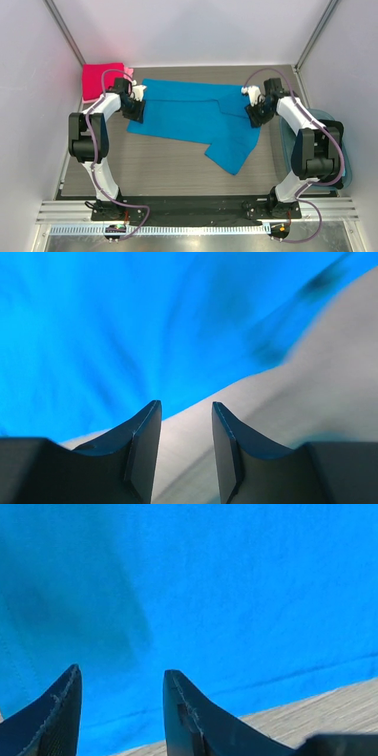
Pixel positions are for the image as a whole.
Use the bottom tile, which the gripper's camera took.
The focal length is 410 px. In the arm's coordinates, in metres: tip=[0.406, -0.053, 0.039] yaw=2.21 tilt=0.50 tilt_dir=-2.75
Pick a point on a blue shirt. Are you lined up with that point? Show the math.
Blue shirt: pixel (217, 507)
Spot straight below the gripper: (118, 646)
Offset right in the picture ≈ 0.038 m
Offset up in the picture ≈ 0.056 m
Picture right, in the arm's axes = (cos(yaw), sin(yaw)) = (cos(2.21), sin(2.21)) = (-0.597, 0.803)
Picture up, in the arm's axes = (-sin(yaw), cos(yaw)) = (-0.803, -0.597)
Move = offset right × picture right + offset up × picture up = 0.038 × (-0.597, 0.803) + 0.056 × (-0.803, -0.597) = (-0.068, -0.003) m
Goal = tip + move = (0.406, -0.053) + (-0.068, -0.003) = (0.338, -0.056) m
Distance to move = √((-0.068)² + (-0.003)²) = 0.068 m
Lined up (within 0.02 m)? 0.068 ≥ 0.02, so no
